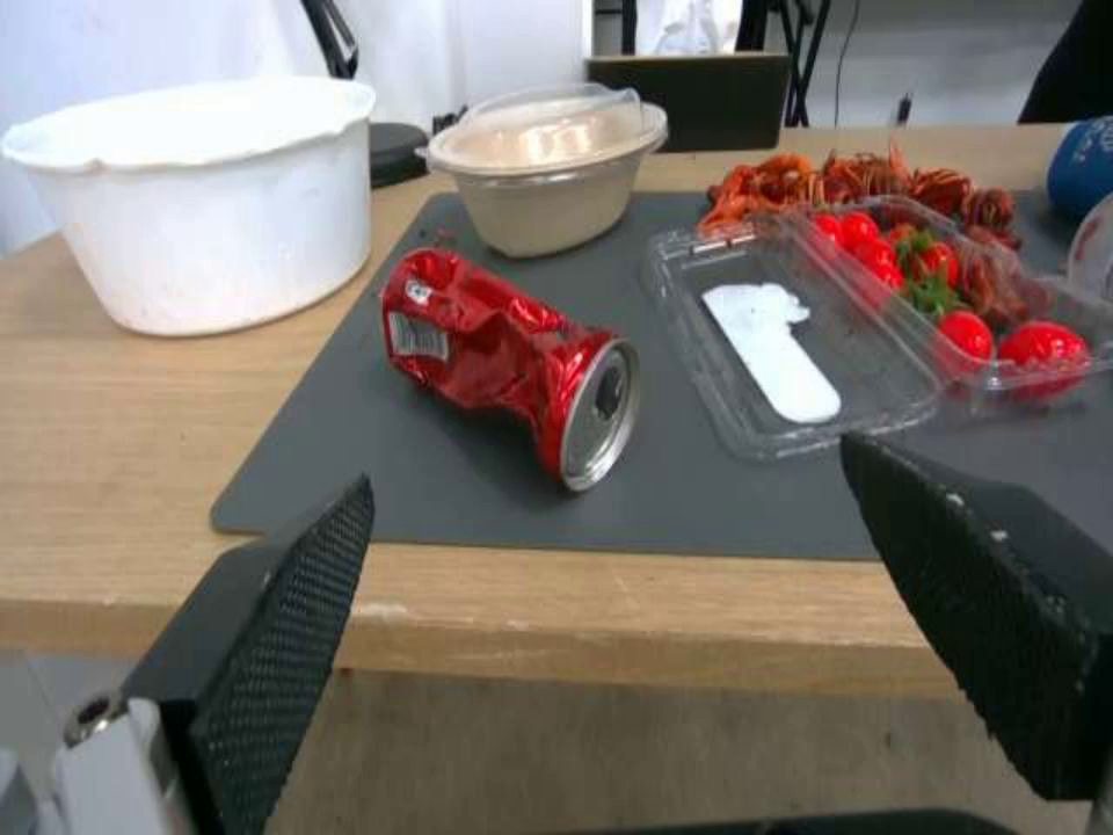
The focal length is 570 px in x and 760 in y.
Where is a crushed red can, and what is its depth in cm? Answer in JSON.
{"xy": [488, 346], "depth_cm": 25.4}
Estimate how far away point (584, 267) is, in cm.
41.6
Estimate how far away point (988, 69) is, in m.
2.477
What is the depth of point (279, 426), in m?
0.289
